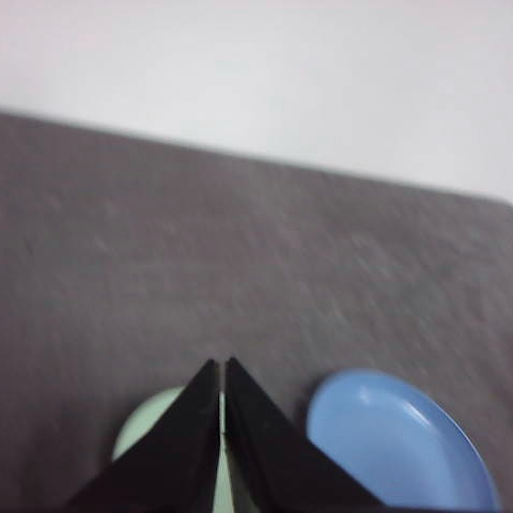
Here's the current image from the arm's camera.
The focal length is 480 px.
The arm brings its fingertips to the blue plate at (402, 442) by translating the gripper 181 mm right, 280 mm down and 294 mm forward.
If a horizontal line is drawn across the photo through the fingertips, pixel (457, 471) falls below it.
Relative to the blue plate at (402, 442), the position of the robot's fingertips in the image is higher.
